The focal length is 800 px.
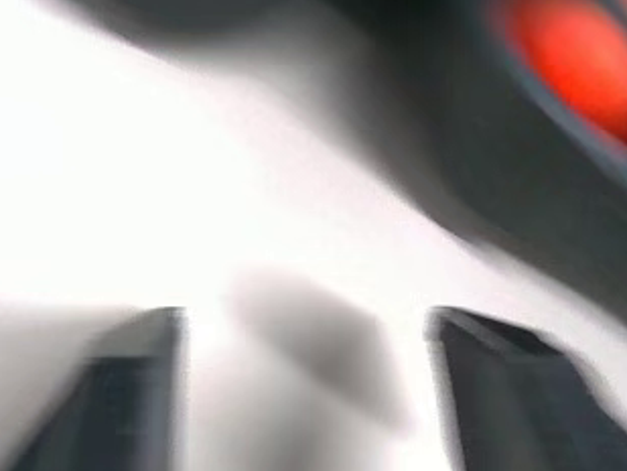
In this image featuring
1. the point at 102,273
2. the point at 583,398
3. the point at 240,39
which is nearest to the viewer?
the point at 583,398

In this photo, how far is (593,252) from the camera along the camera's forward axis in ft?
0.432

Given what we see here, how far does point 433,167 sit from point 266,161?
0.030m

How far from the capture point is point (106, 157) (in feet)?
0.373

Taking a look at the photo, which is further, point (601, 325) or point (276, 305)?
point (601, 325)

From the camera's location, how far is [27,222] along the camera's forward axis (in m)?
0.104

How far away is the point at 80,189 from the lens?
4.33 inches

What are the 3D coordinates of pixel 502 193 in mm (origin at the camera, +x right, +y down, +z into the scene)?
(30, -6, 131)

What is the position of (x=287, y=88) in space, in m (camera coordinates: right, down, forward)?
(-0.005, -0.024, 0.131)

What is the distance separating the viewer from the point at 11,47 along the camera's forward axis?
11.3 centimetres

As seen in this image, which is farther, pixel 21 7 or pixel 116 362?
pixel 21 7

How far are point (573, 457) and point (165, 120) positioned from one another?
0.075 m

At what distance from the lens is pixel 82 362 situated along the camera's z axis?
0.321 feet

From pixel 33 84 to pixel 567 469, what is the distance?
86 mm

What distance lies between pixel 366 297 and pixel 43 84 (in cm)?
5.7

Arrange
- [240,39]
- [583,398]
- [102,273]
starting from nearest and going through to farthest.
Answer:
[583,398] < [102,273] < [240,39]

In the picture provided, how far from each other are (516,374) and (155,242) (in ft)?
0.169

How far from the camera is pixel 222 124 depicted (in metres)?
0.124

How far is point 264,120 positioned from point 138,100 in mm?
20

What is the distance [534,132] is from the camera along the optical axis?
4.71 inches

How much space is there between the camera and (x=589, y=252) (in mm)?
132

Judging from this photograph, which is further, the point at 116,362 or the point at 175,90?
the point at 175,90

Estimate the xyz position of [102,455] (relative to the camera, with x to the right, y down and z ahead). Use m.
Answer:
(-0.020, 0.021, 0.073)
